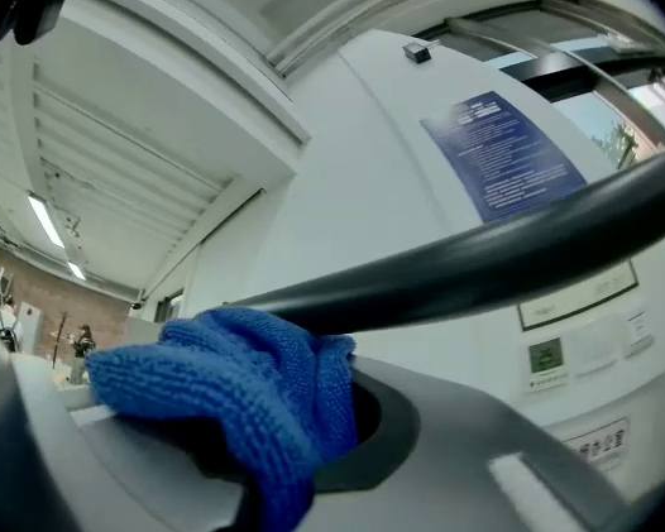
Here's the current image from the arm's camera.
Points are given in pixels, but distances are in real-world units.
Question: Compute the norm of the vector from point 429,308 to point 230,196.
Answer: 146.0 cm.

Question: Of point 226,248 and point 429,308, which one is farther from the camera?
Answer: Point 226,248.

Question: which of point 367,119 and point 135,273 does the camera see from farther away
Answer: Point 135,273.

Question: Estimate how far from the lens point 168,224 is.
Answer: 152.2 cm.

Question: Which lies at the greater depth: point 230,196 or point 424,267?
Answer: Point 230,196.

